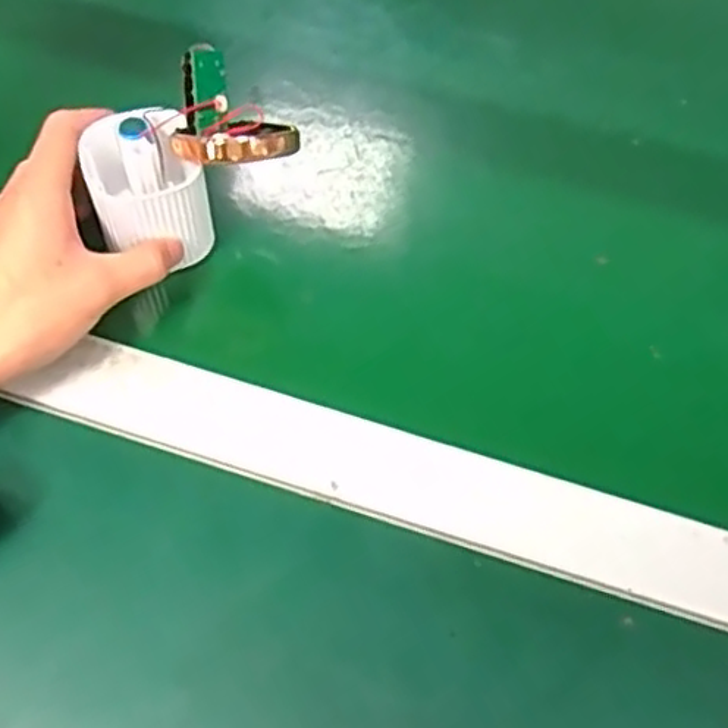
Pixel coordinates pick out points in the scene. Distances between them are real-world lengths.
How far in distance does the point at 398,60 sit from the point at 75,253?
0.246 meters

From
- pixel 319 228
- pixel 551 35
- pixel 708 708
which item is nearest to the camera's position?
pixel 708 708

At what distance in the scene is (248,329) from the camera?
1.641 feet

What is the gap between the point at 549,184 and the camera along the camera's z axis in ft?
1.620

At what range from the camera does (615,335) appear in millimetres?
449

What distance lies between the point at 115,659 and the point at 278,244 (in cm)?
22.2

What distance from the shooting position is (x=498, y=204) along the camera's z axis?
49.1 cm

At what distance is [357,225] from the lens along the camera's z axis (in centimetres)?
48.6

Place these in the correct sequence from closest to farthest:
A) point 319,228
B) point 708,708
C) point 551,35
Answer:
point 708,708, point 319,228, point 551,35

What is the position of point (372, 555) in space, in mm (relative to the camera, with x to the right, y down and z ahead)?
(3, 78, 379)

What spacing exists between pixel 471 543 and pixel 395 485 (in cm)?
4.1

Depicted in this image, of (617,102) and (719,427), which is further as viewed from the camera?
(617,102)

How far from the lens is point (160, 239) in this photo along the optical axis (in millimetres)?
421

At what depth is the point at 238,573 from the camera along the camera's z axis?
0.373 m

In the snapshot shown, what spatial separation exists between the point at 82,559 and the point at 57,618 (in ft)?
0.077

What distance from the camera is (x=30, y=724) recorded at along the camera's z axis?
1.150ft

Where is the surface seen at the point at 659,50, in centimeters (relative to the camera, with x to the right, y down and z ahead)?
(18.6, -19.7, 54.4)

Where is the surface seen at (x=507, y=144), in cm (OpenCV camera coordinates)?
(8.3, -12.7, 50.6)

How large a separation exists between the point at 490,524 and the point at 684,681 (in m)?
0.094

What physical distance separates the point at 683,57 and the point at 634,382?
23.7 cm

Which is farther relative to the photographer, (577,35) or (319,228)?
(577,35)

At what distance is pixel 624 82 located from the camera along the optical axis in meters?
0.529

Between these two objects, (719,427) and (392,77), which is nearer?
(719,427)
